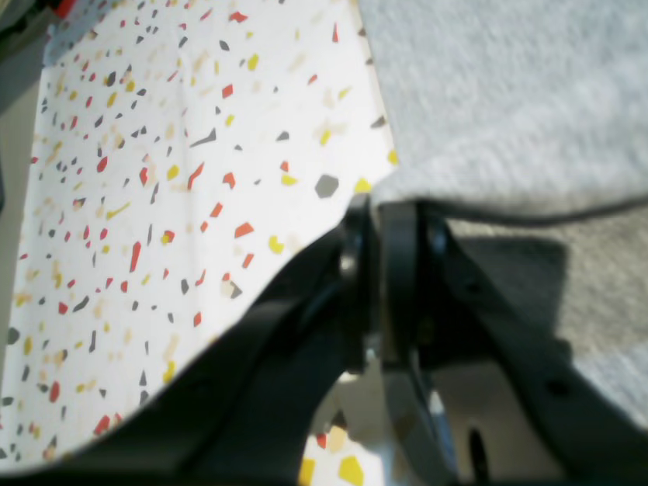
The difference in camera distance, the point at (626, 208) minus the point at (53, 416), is -19 cm.
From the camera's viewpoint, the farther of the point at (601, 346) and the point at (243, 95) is the point at (243, 95).
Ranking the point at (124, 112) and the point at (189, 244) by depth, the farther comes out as the point at (124, 112).
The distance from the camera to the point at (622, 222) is 12 cm.
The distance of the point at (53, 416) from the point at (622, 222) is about 35 cm.
